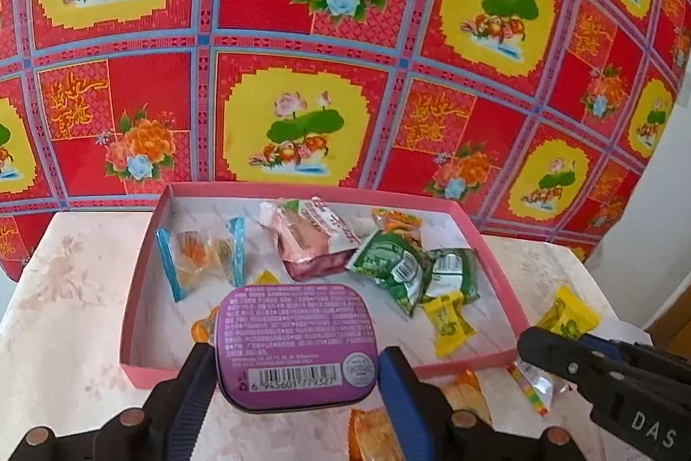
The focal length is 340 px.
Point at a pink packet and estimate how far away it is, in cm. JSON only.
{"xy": [309, 239], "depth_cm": 24.5}
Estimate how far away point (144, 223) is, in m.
0.280
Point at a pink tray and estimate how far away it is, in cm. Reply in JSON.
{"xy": [453, 367], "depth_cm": 19.0}
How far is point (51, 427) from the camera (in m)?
0.147
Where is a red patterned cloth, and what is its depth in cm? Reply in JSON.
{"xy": [309, 23], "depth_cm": 19.2}
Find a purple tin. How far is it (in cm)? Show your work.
Pixel: (294, 346)
Edges: (215, 351), (377, 344)
Size in pixels = √((377 − 215)² + (351 − 344)²) = 162 px
Actual size ≈ 5.8 cm
Depth = focal length × actual size ÷ size in pixels = 340 × 5.8 ÷ 162 = 12.2 cm
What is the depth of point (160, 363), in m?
0.194
